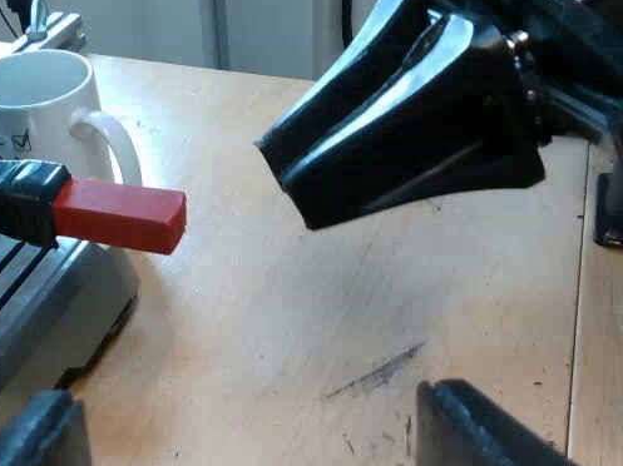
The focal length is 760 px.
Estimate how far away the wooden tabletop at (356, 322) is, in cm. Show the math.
Physical size ~ 24.6 cm
Edge pixels: (137, 308), (574, 336)
Size in the image = sqrt((574 - 137)**2 + (336 - 308)**2) = 438 px
Depth = focal length * physical size / size in the image = 760 * 24.6 / 438 = 42.7 cm
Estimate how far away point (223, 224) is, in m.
0.513
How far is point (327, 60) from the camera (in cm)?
140.9
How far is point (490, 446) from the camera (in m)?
0.093
